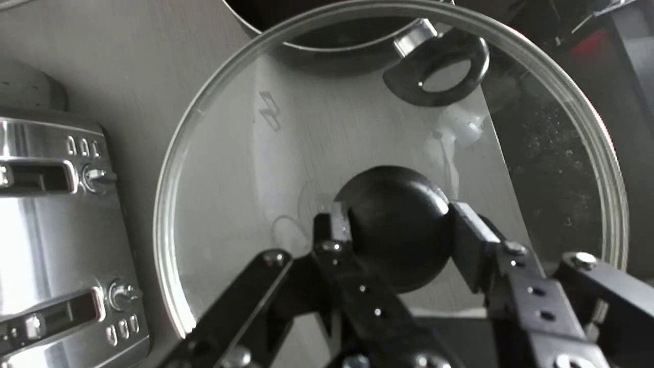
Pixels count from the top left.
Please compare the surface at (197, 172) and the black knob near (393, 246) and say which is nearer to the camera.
That would be the black knob near (393, 246).
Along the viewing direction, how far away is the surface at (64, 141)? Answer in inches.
Maybe 14.2 in.
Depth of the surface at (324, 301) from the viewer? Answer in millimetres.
About 122 mm.
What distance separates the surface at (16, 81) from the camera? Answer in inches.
That's 15.1 in.
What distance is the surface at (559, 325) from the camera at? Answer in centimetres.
8.5 cm from the camera.
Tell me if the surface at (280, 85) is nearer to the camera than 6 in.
nope
